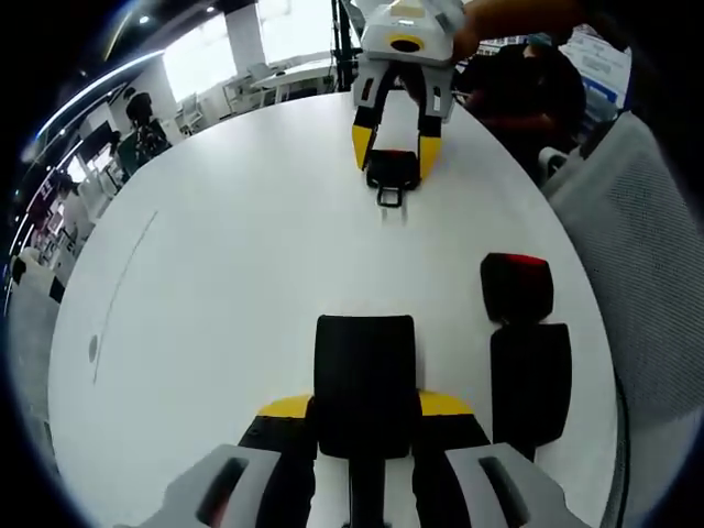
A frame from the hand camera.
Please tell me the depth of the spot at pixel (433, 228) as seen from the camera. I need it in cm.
18.4

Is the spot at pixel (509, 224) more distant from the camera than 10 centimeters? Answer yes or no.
yes

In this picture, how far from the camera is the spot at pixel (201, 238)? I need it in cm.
20.4

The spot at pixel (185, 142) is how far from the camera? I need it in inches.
18.8

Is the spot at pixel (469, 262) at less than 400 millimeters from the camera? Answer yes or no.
yes

